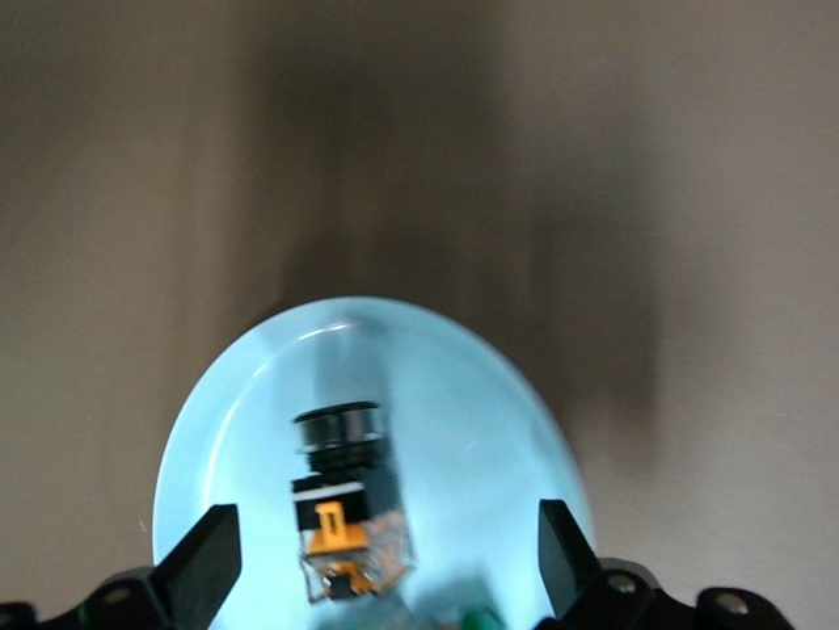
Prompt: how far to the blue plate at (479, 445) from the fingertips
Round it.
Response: 5 centimeters.

